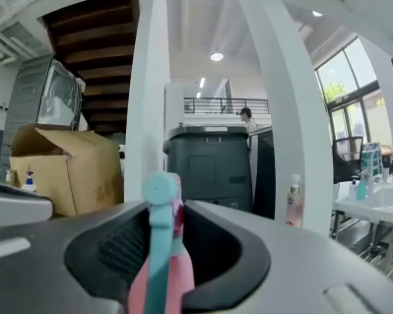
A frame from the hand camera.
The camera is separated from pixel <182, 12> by 350.1 cm.
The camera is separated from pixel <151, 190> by 8.4 cm.
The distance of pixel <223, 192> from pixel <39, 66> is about 176.5 cm.
